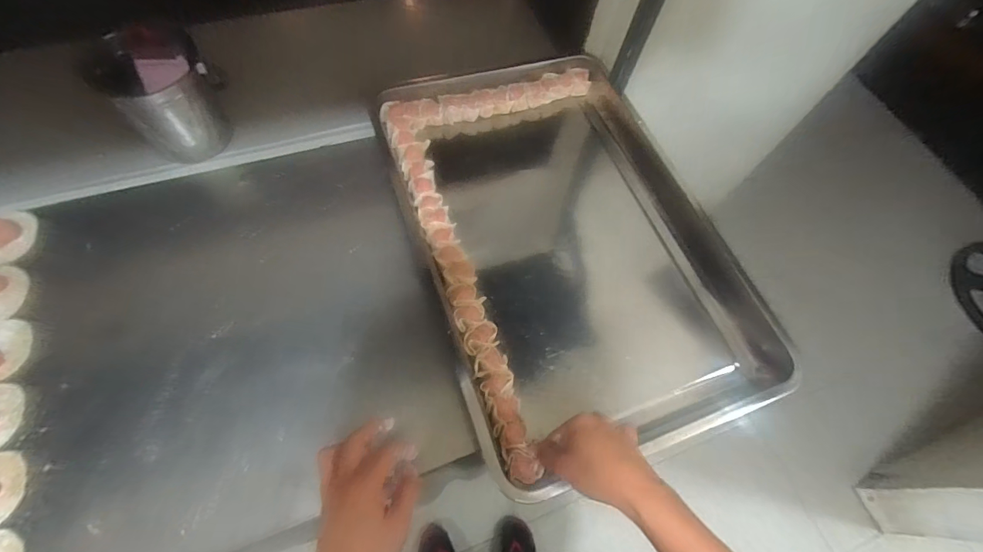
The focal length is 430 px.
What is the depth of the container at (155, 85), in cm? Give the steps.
Opposite edges: (107, 34), (224, 149)
Physical size ≈ 23.1 cm
Size in the image = √((224 − 107)² + (149 − 34)²) = 164 px
Depth = focal length × physical size / size in the image = 430 × 23.1 / 164 = 60.6 cm
